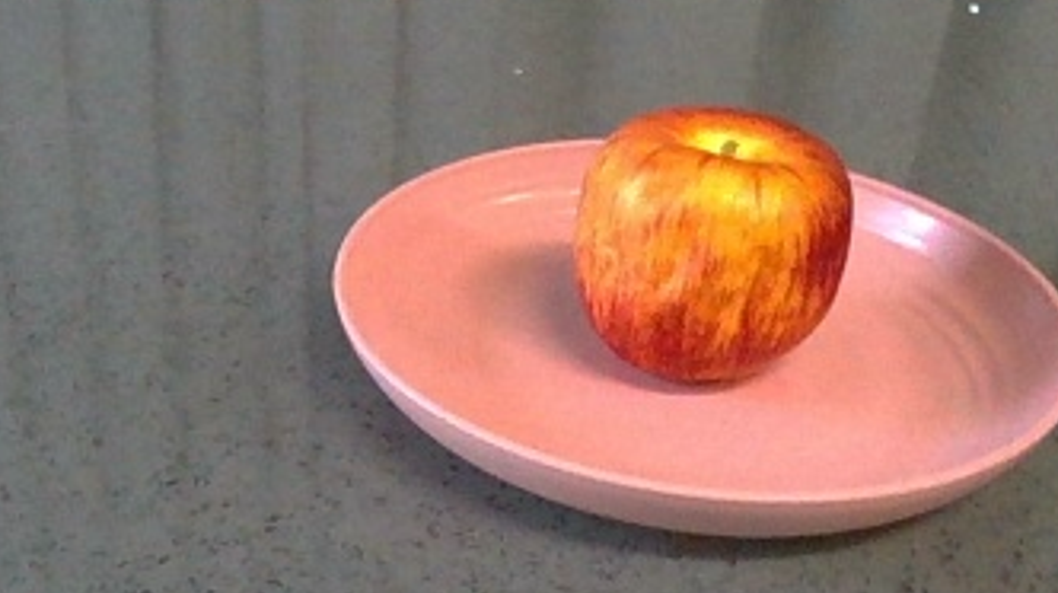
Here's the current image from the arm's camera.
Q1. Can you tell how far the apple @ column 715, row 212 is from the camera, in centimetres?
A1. It's 30.0 cm away.

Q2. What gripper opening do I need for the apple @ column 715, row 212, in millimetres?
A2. My estimate is 67 mm.

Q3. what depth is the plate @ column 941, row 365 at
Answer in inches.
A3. That's 13.5 in.

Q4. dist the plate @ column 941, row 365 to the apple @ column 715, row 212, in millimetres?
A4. It's about 91 mm.

